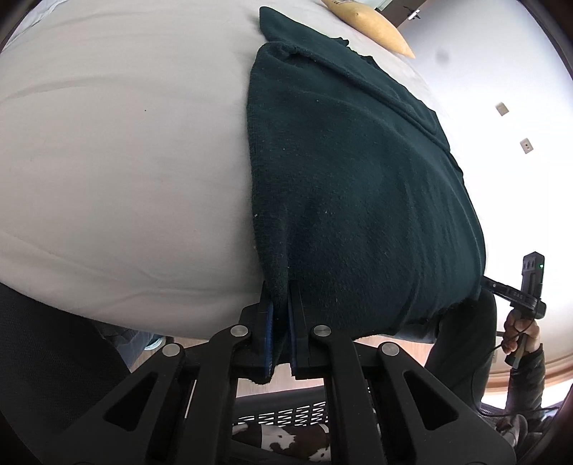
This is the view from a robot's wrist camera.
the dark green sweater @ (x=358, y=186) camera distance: 6.4 in
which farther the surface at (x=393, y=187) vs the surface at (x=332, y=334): the surface at (x=393, y=187)
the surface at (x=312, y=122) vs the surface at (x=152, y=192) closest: the surface at (x=152, y=192)
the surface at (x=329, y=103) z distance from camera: 7.5 in
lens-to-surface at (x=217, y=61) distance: 6.7 in
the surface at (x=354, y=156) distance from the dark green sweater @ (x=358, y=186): 1.2 in
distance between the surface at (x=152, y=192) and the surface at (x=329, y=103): 7.1 in
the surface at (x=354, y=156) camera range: 6.8 in
